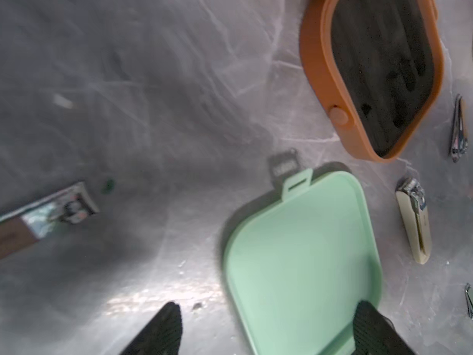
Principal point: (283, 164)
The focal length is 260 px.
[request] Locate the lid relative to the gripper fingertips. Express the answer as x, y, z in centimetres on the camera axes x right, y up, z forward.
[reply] (1.7, -0.6, 6.8)
